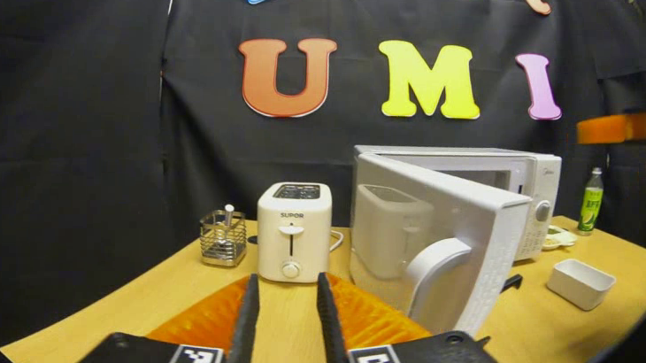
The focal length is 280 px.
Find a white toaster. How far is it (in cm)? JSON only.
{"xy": [293, 209], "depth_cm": 43.1}
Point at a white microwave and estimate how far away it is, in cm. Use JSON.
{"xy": [521, 171], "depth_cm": 38.1}
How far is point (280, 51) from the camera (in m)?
0.880
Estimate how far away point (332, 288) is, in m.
0.121
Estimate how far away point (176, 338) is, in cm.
7.5
